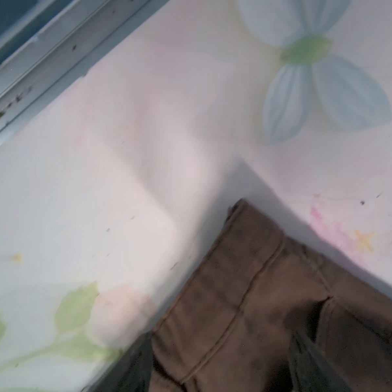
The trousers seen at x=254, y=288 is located 5.8 centimeters from the end effector's fingertips.
